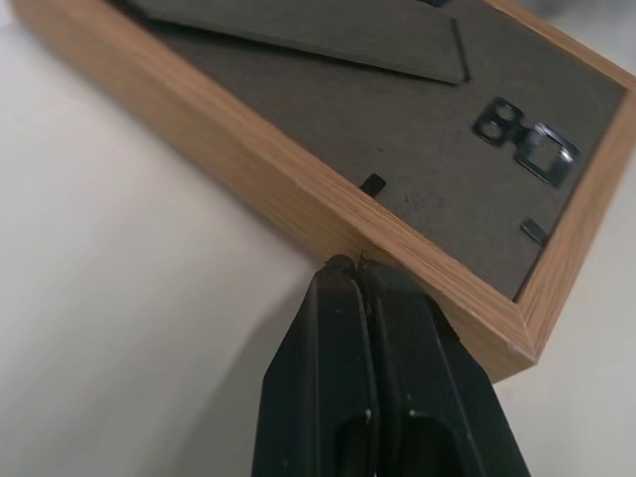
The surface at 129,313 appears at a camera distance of ten centimetres.
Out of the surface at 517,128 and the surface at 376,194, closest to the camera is the surface at 376,194.
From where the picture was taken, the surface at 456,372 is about six centimetres away.
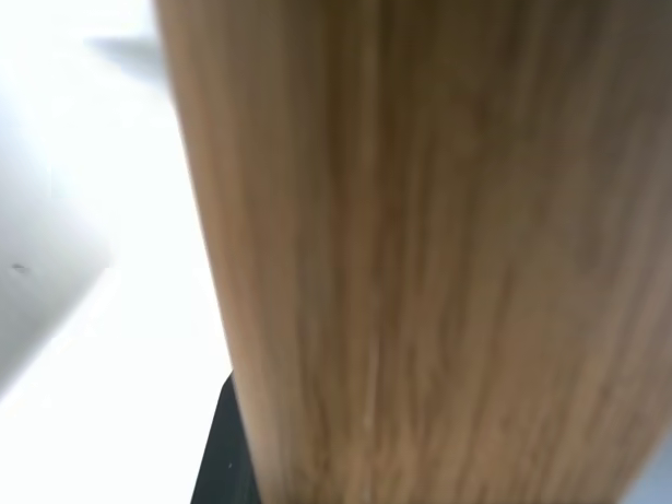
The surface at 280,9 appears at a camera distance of four centimetres.
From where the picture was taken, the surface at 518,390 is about six centimetres away.
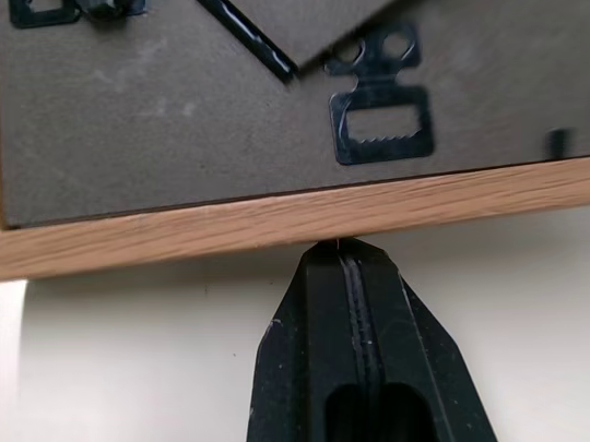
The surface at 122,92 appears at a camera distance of nine centimetres.
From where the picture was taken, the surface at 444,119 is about nine centimetres away.
